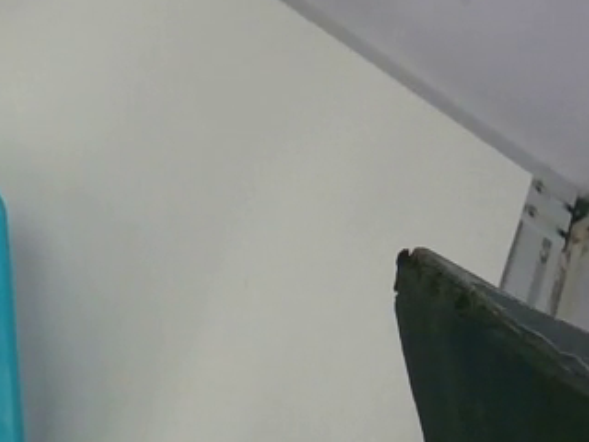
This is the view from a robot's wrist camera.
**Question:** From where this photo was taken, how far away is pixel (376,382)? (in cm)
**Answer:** 55.3 cm, roughly.

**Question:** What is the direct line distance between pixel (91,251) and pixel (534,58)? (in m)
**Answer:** They're about 0.382 m apart.

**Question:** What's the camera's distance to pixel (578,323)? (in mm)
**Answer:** Its depth is about 684 mm.

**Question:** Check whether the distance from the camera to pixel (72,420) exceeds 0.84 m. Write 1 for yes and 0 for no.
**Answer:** 0

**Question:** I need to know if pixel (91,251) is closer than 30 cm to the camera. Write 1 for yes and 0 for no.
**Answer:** 0

